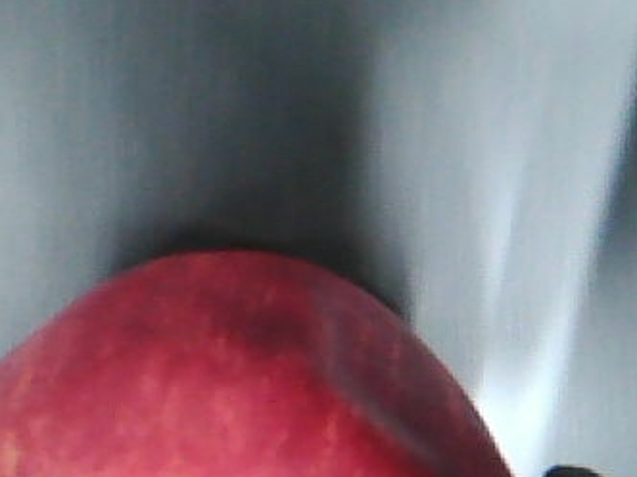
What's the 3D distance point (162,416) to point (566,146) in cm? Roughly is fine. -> ~7 cm
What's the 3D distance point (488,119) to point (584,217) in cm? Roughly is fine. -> ~2 cm
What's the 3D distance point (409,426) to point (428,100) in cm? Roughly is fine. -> ~5 cm
